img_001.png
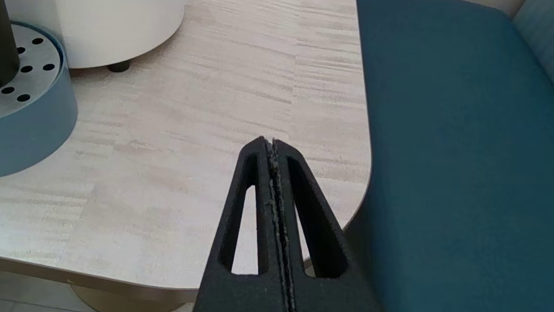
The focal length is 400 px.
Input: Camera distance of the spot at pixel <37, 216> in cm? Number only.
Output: 23.6
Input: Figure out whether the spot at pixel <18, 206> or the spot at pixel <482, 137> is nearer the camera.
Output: spot at pixel <18, 206>
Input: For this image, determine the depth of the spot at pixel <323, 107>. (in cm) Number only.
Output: 35.3
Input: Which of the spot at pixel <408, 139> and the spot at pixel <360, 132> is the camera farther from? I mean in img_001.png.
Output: spot at pixel <408, 139>
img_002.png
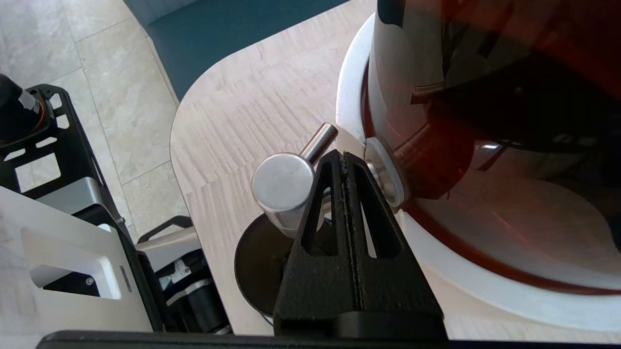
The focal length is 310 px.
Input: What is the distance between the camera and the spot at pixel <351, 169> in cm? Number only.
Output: 11.3
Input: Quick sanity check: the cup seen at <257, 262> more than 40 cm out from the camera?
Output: No
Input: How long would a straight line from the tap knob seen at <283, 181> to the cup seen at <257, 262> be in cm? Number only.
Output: 11.9
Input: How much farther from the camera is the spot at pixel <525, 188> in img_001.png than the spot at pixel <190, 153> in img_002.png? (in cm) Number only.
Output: 32.1
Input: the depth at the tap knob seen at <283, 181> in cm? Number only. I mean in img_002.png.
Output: 11.9
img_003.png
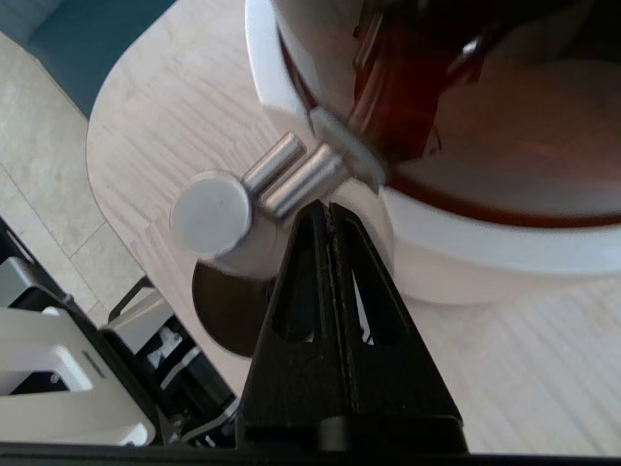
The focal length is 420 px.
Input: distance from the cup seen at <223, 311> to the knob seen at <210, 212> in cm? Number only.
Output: 12.3
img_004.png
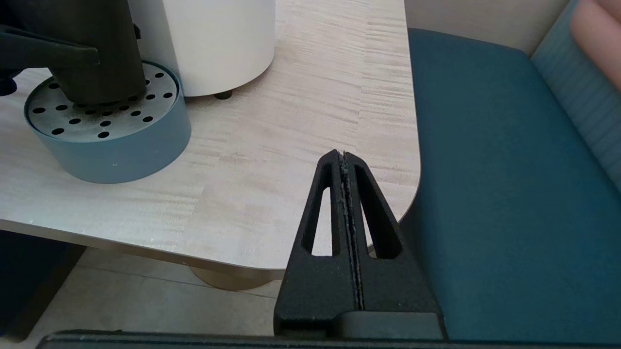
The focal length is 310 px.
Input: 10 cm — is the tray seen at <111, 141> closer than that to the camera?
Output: No
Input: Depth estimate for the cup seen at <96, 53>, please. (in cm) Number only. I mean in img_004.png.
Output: 22.0
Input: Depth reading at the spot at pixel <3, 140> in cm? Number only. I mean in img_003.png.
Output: 153.8
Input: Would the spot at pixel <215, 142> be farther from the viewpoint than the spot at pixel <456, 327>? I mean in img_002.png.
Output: Yes
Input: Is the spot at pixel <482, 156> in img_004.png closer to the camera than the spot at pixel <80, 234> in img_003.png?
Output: Yes
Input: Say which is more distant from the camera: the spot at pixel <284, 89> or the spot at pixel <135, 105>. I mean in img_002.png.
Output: spot at pixel <135, 105>
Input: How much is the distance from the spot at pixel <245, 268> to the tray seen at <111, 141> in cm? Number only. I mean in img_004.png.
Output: 14.1
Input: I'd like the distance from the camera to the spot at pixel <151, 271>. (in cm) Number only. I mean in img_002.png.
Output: 55.1
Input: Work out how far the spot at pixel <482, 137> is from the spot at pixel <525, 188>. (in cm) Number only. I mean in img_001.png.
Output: 12.5
